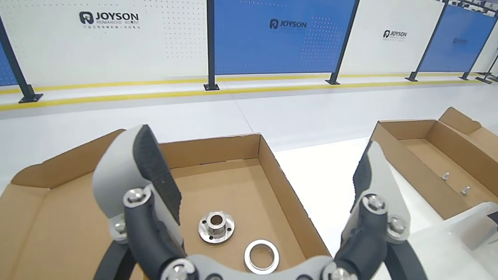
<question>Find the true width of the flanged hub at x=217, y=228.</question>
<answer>0.058 metres</answer>
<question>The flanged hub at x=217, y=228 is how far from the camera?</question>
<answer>0.332 metres</answer>
